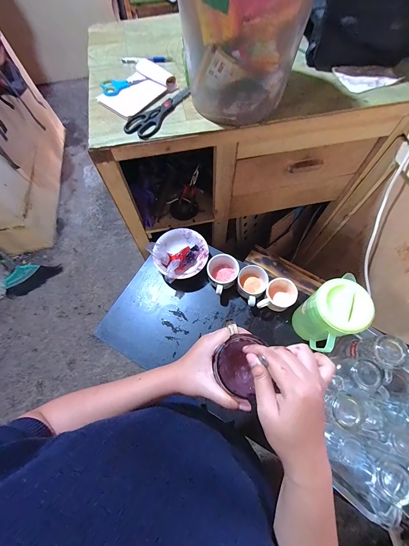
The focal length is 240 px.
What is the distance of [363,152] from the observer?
702mm

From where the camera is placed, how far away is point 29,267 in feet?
4.45

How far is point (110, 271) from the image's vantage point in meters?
1.46

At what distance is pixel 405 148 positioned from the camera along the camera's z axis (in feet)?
2.07

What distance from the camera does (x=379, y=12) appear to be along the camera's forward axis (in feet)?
1.66

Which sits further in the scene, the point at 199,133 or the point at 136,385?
the point at 199,133

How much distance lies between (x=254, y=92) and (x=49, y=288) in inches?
56.60

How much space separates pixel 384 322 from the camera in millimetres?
816

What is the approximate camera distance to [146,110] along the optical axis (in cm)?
56.6

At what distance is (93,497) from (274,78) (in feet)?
2.17

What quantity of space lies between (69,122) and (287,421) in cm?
268.7

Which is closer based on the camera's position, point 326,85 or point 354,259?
point 326,85

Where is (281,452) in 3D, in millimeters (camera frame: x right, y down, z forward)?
(77, 181, 247)

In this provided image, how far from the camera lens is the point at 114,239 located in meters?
1.55

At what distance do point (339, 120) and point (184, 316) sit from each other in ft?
2.02

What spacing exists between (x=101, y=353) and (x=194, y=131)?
1161mm

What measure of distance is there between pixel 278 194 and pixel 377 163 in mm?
284

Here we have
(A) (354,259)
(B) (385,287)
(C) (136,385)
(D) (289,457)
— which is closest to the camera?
(D) (289,457)

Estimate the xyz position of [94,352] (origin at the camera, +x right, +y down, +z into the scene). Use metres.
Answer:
(-0.578, 0.414, 1.283)

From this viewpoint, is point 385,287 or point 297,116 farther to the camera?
point 385,287

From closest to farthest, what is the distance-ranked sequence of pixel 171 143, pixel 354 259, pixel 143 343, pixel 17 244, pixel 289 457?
pixel 289 457 → pixel 171 143 → pixel 143 343 → pixel 354 259 → pixel 17 244

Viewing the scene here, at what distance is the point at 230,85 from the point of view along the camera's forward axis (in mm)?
476

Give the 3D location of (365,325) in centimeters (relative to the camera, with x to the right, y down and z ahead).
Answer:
(30.6, 10.0, 46.7)
